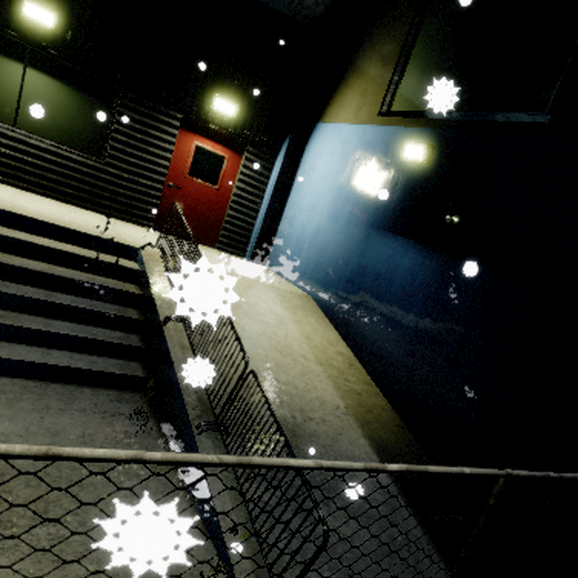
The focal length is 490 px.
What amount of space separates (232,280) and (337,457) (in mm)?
5178

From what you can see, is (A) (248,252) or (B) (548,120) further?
(A) (248,252)

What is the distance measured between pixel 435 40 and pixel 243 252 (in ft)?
19.9

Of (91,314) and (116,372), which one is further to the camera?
(91,314)

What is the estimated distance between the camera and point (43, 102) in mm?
10311

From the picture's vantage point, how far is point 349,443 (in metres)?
6.16

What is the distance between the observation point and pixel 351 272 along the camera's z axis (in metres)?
9.45

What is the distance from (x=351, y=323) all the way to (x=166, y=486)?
198 inches

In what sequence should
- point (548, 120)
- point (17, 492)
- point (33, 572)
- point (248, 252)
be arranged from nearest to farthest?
point (33, 572)
point (17, 492)
point (548, 120)
point (248, 252)

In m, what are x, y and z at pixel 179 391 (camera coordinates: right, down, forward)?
(-1.25, 1.22, 5.78)

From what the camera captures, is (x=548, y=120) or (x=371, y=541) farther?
(x=548, y=120)

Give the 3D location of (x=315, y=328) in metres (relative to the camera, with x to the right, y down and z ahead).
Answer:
(0.54, 0.77, 9.09)

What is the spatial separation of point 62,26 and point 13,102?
160 cm

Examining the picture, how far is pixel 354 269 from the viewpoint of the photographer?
30.8 ft

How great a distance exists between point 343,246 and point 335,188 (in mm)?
1460

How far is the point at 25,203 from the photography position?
29.7ft

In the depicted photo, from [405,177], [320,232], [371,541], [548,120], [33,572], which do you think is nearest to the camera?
[33,572]

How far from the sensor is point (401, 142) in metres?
9.09

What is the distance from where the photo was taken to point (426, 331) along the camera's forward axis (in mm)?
7371

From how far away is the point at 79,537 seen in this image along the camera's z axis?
3.85 metres

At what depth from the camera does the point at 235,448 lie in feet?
17.0

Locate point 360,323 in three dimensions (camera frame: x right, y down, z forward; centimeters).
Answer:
(133, 66, 881)

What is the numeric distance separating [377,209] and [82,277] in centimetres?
507
